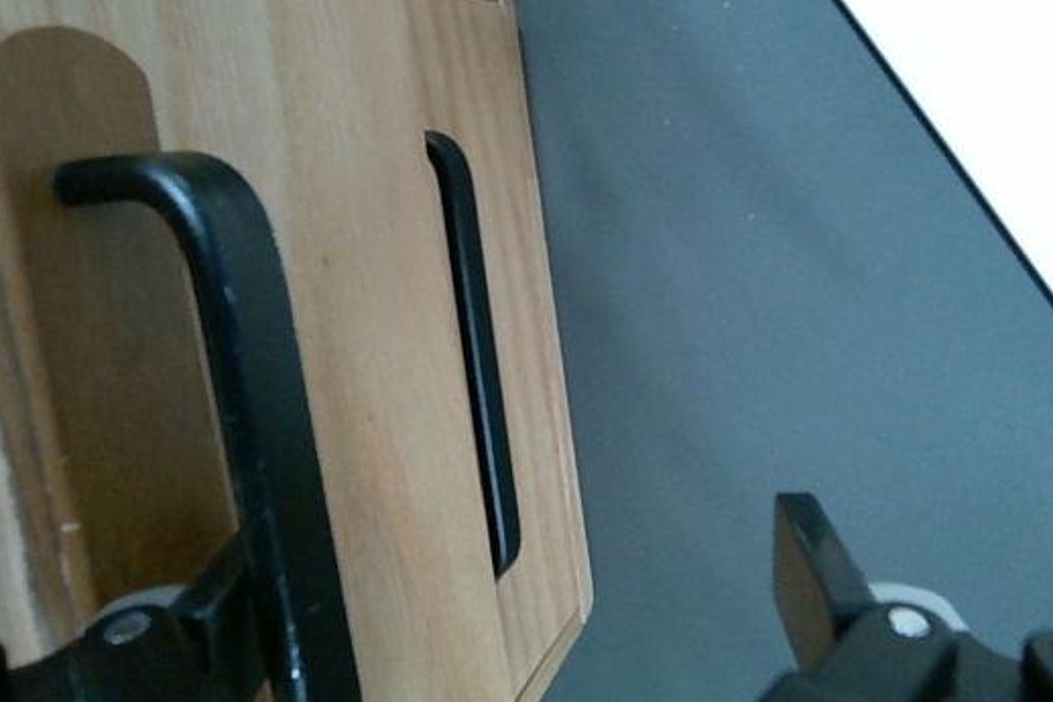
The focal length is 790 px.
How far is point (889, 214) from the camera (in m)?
0.340
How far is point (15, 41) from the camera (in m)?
0.120
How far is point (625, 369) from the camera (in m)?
0.404
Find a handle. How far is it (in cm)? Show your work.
Position in the image: (450, 165)
Edge pixels: (445, 134), (513, 562)
Size in pixels = √((513 - 445)² + (562 - 134)²) = 433 px
Actual size ≈ 15.8 cm
Distance = focal length × actual size / size in pixels = 790 × 15.8 / 433 = 28.8 cm
